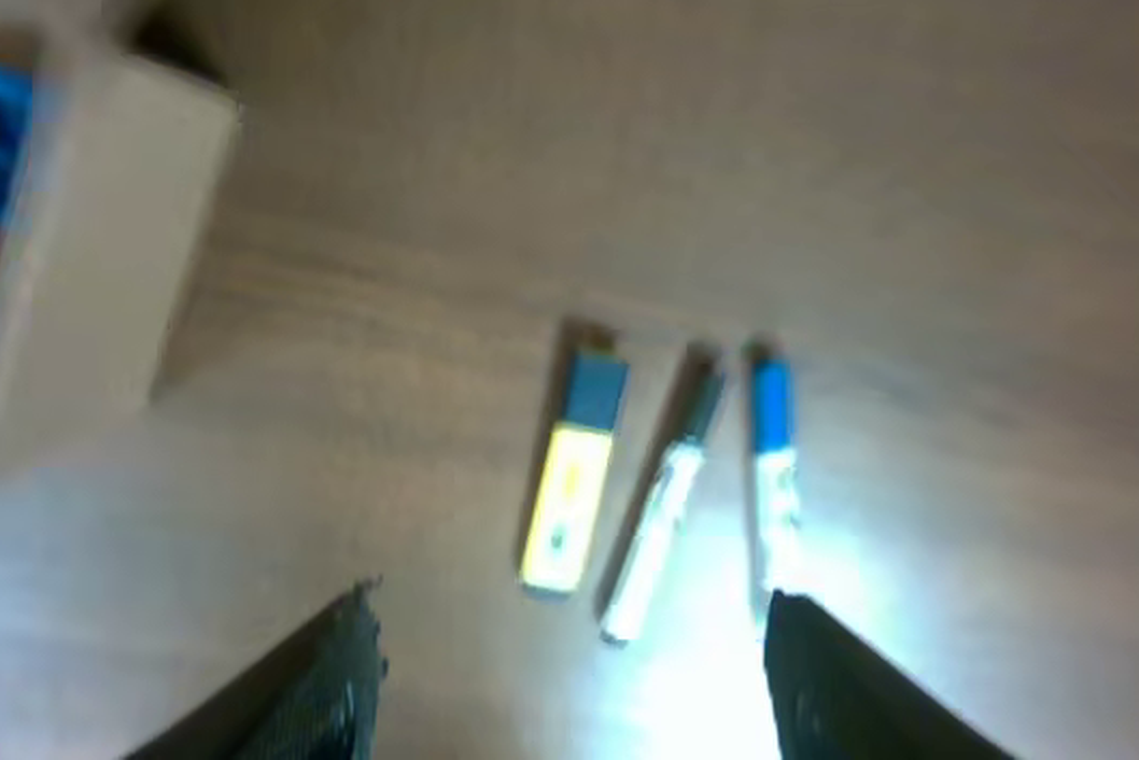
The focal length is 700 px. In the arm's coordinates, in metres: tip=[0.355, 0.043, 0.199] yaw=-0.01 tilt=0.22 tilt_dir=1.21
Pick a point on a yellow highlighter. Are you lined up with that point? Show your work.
Yellow highlighter: at (580, 438)
Spot straight below the gripper: (543, 341)
Gap right in the picture ≈ 0.015 m
Gap up in the picture ≈ -0.039 m
Picture right, in the arm's axes = (cos(yaw), sin(yaw)) = (cos(-0.01), sin(-0.01)) = (1.000, -0.010)
Picture up, in the arm's axes = (-sin(yaw), cos(yaw)) = (0.010, 1.000)
Move = gap right × picture right + gap up × picture up = 0.015 × (1.000, -0.010) + (-0.039) × (0.010, 1.000) = (0.015, -0.039) m
Target = tip + move = (0.355, 0.043) + (0.015, -0.039) = (0.370, 0.004) m
Length of the move = √(0.015² + (-0.039)²) = 0.042 m
Lined up (within 0.02 m)? 0.042 ≥ 0.02, so no
